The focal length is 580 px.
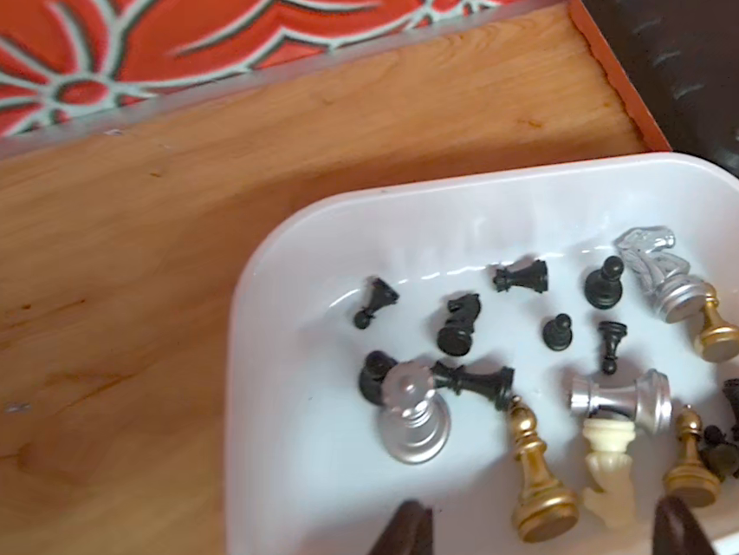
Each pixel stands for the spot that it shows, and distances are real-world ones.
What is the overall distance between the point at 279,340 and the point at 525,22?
0.27 m

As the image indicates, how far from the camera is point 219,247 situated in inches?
13.36

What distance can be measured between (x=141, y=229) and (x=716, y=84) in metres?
0.32

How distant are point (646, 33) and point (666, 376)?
0.19 m

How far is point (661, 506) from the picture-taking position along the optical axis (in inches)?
3.43

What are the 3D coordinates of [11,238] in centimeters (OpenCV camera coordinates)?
(-16.9, -2.2, 35.2)

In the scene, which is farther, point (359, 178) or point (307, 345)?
point (359, 178)

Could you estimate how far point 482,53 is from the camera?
38.5 cm

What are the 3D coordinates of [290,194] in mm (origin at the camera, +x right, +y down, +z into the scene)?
(-40, -45, 349)

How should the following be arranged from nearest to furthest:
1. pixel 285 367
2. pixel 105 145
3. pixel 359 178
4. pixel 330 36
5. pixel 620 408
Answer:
pixel 620 408
pixel 285 367
pixel 359 178
pixel 105 145
pixel 330 36

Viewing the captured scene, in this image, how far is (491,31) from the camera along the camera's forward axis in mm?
395

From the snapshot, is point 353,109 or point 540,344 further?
point 353,109

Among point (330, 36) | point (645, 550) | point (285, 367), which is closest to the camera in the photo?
point (645, 550)

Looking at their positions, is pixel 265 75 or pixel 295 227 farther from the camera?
pixel 265 75

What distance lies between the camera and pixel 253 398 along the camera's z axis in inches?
9.65

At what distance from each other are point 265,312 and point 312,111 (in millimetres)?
153

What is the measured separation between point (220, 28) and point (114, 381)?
0.20 m

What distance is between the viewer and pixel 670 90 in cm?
29.6

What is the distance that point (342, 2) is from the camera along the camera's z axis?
0.39 metres

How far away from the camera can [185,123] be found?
376mm

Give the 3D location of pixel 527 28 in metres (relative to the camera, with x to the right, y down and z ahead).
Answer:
(0.111, -0.169, 0.394)

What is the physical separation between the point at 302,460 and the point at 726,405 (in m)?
0.20

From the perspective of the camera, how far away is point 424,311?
1.005 feet
